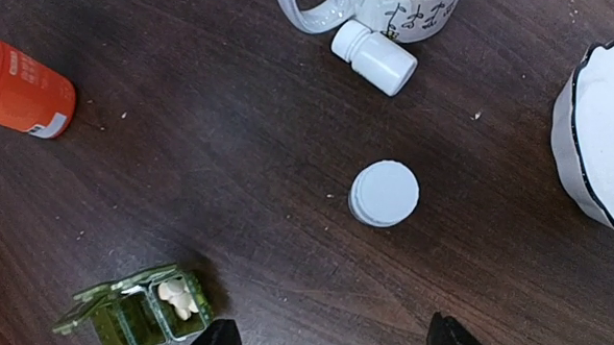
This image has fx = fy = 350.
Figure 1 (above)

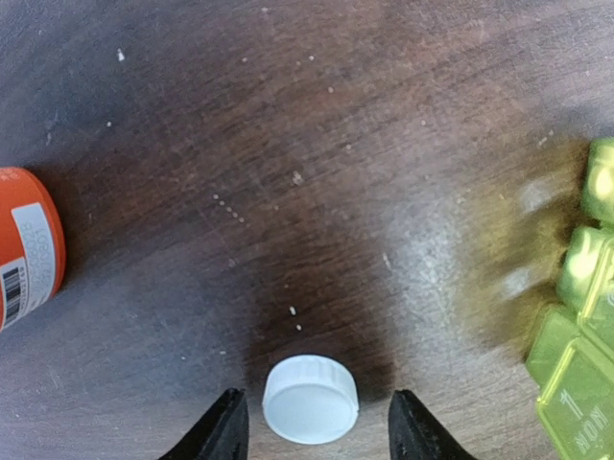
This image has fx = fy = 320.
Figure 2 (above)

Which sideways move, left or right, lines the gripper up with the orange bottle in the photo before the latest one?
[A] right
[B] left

B

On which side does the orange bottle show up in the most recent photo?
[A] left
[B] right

A

